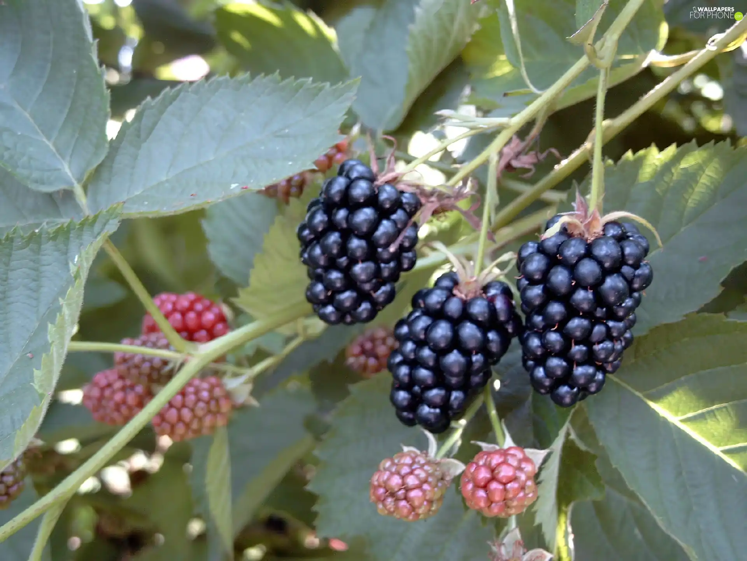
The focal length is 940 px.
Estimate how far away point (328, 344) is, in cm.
20.8
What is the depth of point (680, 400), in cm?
14.5
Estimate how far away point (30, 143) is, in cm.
15.8
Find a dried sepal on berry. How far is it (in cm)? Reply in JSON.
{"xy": [591, 222], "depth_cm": 13.0}
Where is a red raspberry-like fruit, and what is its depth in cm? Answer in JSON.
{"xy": [189, 316], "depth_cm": 17.8}
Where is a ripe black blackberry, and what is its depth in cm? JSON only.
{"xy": [580, 302], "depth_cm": 12.6}
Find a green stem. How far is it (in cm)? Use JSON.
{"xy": [597, 146], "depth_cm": 13.4}
